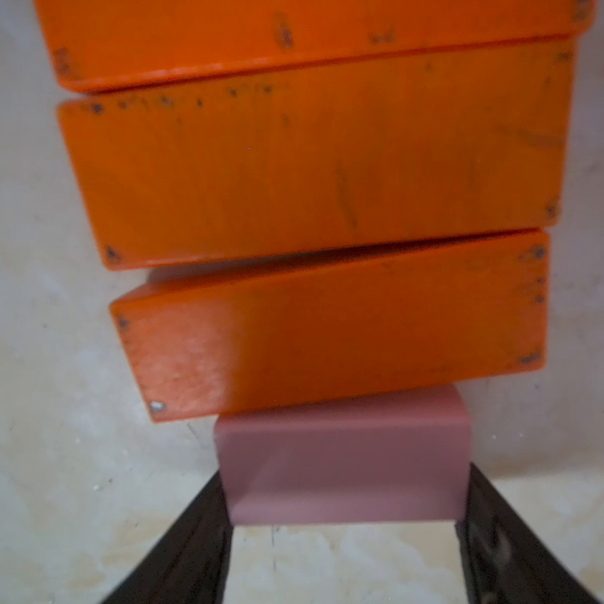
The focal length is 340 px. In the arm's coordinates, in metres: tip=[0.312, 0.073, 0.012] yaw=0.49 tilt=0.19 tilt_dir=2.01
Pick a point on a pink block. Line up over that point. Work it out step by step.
Pink block: at (343, 439)
Going straight down, the gripper lands at: (336, 492)
Offset right in the image ≈ 0.002 m
Offset up in the image ≈ 0.026 m
Image right, in the arm's axes = (cos(yaw), sin(yaw)) = (cos(0.49), sin(0.49)) = (0.882, 0.471)
Image up, in the arm's axes = (-sin(yaw), cos(yaw)) = (-0.471, 0.882)
Move = offset right × image right + offset up × image up = 0.002 × (0.882, 0.471) + 0.026 × (-0.471, 0.882) = (-0.010, 0.024) m
New position = tip + move = (0.312, 0.073) + (-0.010, 0.024) = (0.302, 0.097) m
Distance to move = √((-0.010)² + 0.024²) = 0.026 m
Lined up before the move (within 0.02 m)? 0.026 ≥ 0.02, so no
